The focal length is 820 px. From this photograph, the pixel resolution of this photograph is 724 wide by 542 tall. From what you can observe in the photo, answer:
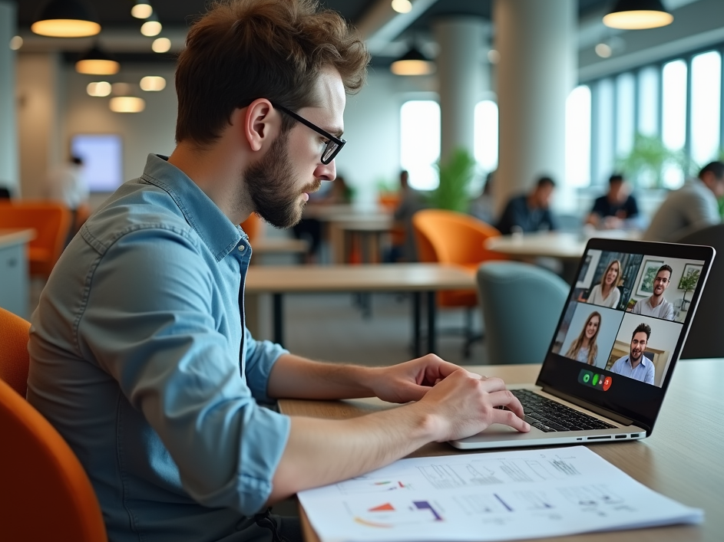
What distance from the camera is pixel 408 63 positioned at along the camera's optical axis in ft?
31.8

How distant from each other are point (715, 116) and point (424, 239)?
5.85 meters

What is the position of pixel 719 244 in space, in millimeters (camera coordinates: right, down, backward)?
(1151, -84, -2662)

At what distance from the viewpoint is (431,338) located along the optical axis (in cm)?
398

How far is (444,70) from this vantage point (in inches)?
456

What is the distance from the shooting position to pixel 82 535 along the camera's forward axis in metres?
0.89

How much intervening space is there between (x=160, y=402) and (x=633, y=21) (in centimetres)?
591

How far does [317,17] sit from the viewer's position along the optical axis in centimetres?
119

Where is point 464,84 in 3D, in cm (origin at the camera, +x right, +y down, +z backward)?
(144, -261, -1151)

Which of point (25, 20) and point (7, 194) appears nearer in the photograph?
point (7, 194)

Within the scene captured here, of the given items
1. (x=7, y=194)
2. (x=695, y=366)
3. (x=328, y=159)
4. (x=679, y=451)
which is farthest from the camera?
(x=7, y=194)

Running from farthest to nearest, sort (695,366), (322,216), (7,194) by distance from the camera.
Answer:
(322,216), (7,194), (695,366)

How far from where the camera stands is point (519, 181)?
772cm

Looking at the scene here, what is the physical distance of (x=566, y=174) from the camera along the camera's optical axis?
7876mm

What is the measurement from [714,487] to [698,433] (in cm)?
22

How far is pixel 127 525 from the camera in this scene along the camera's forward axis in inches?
39.3

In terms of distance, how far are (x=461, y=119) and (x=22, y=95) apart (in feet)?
26.5

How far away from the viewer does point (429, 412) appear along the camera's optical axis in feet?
3.39

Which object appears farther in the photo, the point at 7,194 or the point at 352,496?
the point at 7,194

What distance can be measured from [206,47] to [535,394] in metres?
0.74

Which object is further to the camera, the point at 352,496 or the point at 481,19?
the point at 481,19

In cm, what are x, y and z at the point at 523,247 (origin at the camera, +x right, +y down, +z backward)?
(85, -12, -432)

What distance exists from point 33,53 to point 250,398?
1526 centimetres
